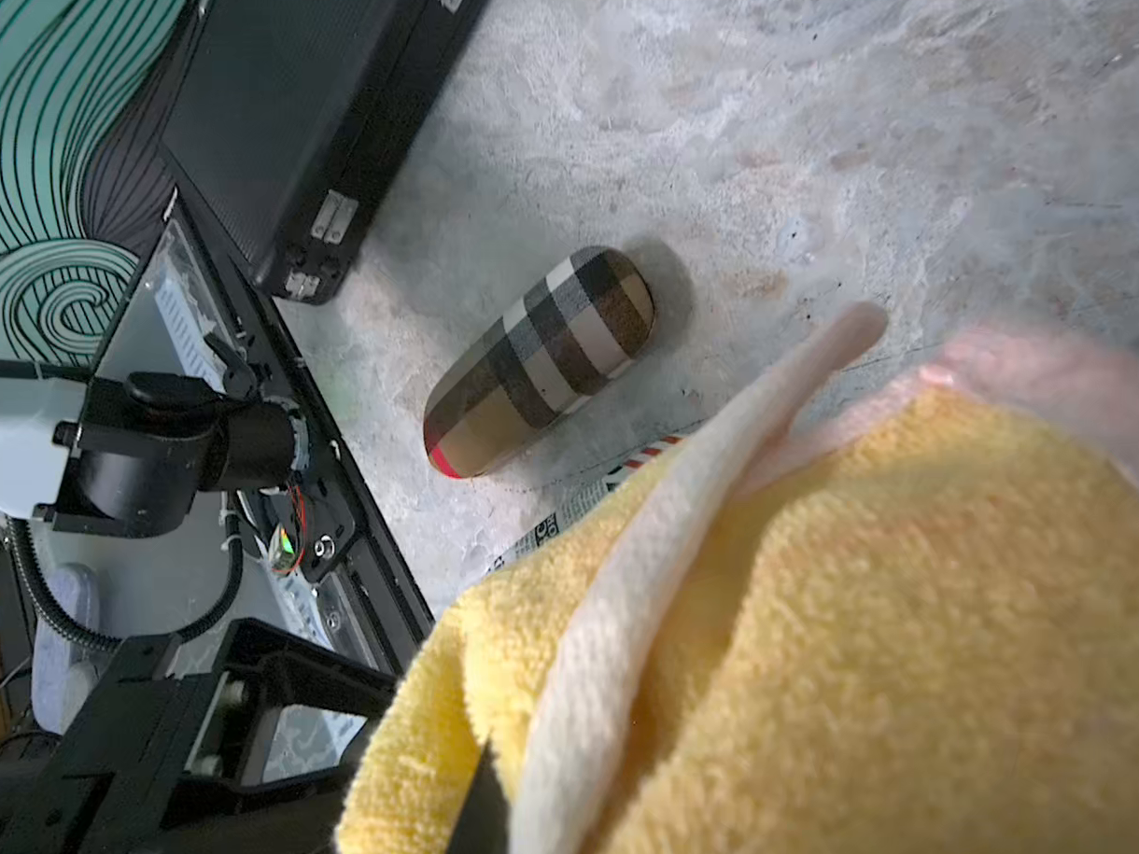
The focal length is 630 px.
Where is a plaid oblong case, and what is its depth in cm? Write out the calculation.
Position in the image: (542, 360)
Opposite edges: (430, 456), (642, 274)
Size in the image = sqrt((642 - 430)^2 + (456 - 274)^2) = 279 px
True size ≈ 15.6 cm
Depth = focal length * true size / size in the image = 630 * 15.6 / 279 = 35.2 cm
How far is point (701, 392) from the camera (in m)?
0.320
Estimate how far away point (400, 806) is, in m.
0.089
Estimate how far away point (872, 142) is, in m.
0.286
